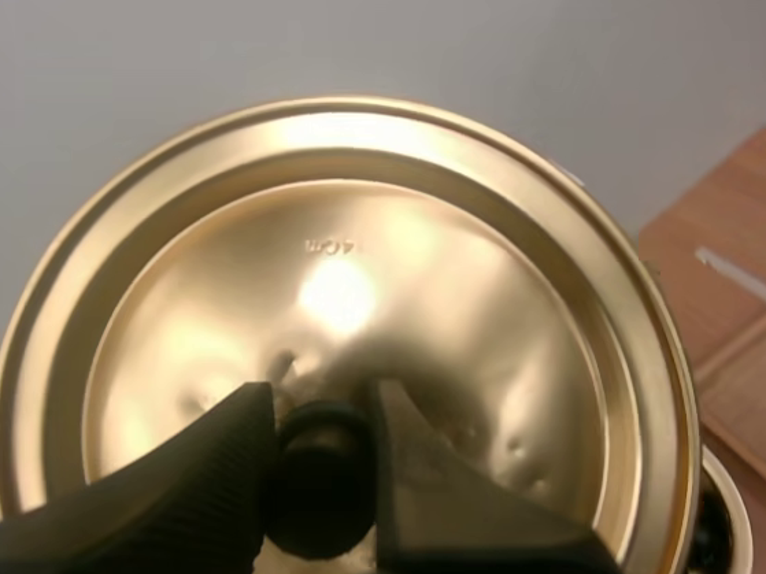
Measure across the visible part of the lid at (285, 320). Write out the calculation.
Real size: about 16.0 cm
Edges: (29, 285), (689, 377)
Size in the image = sqrt((689 - 29)^2 + (377 - 285)^2) = 666 px
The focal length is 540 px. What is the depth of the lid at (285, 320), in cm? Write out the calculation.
Depth = focal length * real size / size in the image = 540 * 16.0 / 666 = 13.0 cm
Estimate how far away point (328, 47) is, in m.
0.289
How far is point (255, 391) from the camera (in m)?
0.119
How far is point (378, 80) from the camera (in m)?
0.315
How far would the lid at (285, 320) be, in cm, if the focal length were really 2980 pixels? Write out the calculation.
Depth = focal length * real size / size in the image = 2980 * 16.0 / 666 = 71.6 cm
